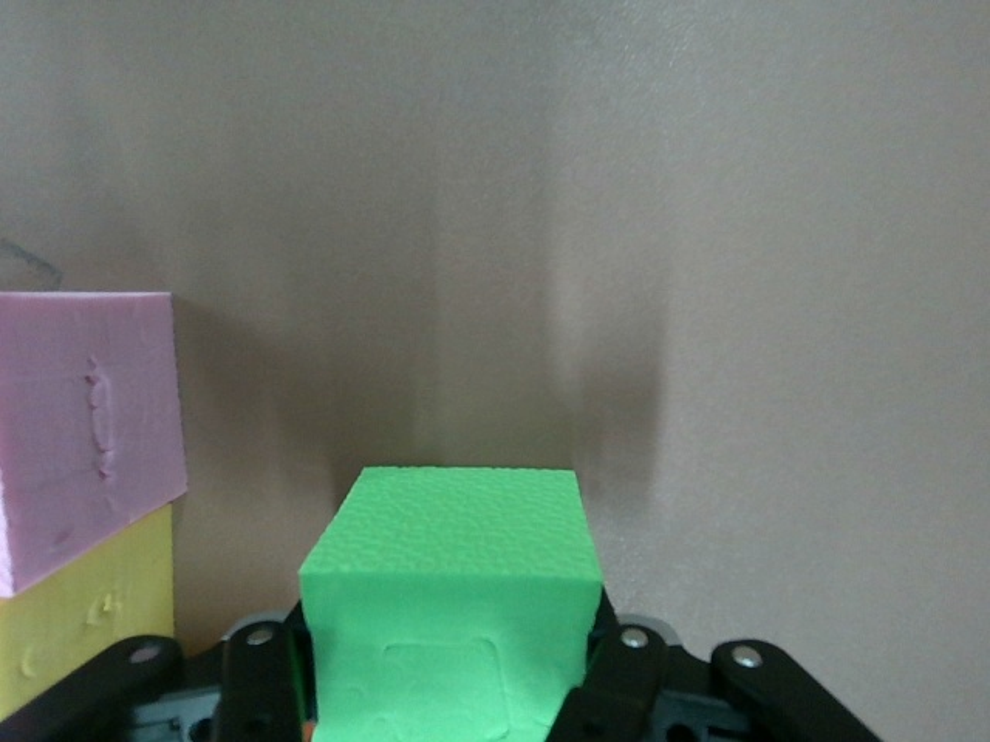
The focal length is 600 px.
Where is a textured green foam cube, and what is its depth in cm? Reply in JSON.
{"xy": [452, 580], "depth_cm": 11.4}
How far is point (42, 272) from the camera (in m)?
0.171
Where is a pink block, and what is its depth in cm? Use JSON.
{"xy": [90, 424], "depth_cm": 13.9}
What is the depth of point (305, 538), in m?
0.179
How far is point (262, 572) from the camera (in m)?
0.182
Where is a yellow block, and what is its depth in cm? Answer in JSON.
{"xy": [112, 595], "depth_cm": 15.6}
